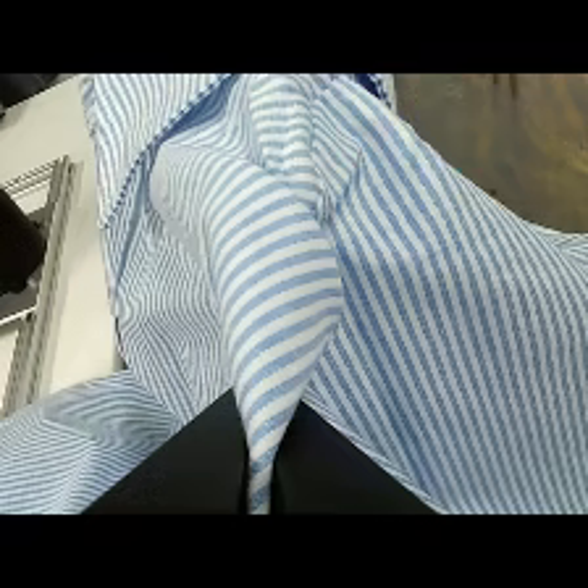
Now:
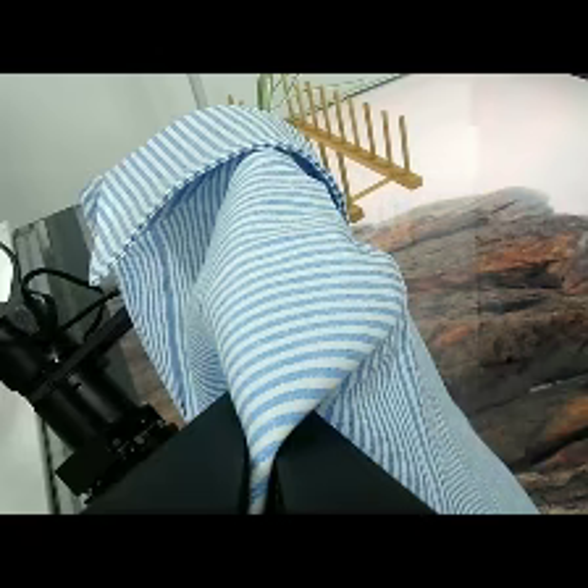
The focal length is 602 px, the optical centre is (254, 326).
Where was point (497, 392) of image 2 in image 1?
out of view
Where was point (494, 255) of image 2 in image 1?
out of view
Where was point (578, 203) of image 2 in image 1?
out of view
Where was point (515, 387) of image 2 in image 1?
out of view
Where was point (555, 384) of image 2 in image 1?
out of view
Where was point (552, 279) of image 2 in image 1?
out of view
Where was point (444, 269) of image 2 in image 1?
out of view
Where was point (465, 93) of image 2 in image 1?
out of view
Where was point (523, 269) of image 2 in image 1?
out of view
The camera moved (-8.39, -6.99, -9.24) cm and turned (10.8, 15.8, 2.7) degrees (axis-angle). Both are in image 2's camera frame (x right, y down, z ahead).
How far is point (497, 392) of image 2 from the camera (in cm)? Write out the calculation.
Match in image 1: out of view, so can't triangulate
Estimated depth ≈ 56.3 cm
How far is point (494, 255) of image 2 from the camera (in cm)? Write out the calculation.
Match in image 1: out of view, so can't triangulate
Estimated depth ≈ 70.7 cm
